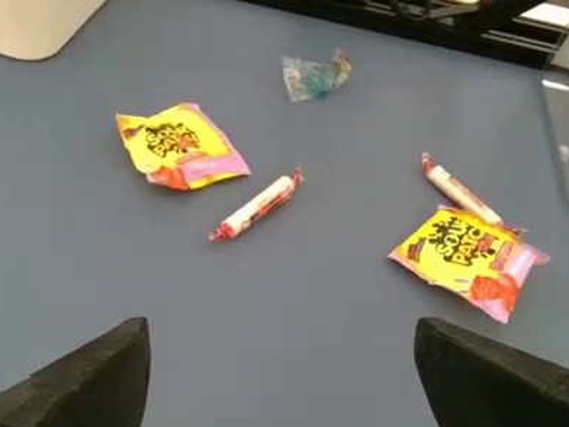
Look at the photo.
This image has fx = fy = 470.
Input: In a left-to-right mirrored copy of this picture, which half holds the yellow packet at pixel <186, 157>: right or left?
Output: Right.
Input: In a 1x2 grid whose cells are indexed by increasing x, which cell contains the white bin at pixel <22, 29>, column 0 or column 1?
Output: Column 0.
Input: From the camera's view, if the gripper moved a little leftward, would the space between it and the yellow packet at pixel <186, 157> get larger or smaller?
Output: Smaller.
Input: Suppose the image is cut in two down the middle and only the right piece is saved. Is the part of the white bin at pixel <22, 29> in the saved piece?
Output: No.
